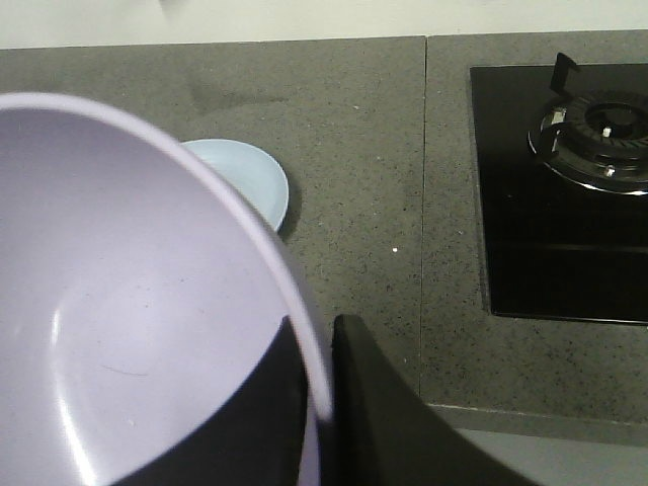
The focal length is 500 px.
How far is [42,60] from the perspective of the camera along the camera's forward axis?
34.52 inches

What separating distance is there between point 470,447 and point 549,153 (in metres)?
0.548

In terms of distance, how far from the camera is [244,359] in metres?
0.143

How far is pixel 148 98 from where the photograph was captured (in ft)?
2.469

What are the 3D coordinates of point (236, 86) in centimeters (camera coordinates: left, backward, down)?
(13.0, -75.1, -20.7)

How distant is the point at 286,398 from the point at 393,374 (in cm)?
2.1

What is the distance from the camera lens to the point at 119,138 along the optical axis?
11.9 cm

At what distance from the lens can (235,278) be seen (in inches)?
5.56

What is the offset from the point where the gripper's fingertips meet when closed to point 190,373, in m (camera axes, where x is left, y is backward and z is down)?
(0.040, -0.031, 0.015)

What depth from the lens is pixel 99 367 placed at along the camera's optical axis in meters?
0.158

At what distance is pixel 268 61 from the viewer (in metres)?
0.793

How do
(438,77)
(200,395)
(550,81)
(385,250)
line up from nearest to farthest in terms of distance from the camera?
(200,395) → (385,250) → (550,81) → (438,77)

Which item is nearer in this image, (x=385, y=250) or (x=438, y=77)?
(x=385, y=250)

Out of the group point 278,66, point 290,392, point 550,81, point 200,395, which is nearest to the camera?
point 290,392

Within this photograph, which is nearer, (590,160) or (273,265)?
(273,265)

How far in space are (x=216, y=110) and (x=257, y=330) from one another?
0.618m

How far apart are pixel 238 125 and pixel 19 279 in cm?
55.8

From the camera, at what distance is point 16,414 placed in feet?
0.491

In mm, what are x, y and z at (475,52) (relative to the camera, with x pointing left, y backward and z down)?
(-223, -745, -255)

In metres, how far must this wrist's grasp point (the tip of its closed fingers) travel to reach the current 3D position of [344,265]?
0.381

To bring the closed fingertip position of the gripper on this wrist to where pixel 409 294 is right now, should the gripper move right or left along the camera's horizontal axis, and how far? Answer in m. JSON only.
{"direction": "right", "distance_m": 0.080}

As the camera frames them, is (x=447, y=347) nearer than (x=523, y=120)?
Yes

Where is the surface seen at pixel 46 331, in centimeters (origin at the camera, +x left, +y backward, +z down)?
(8.6, -15.6, 3.3)

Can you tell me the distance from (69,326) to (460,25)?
762 millimetres

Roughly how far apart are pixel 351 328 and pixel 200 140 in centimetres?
54.7

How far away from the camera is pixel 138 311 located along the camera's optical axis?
155mm

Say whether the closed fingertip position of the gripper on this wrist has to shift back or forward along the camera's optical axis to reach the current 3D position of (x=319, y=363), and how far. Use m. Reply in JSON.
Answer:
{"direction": "back", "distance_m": 0.026}
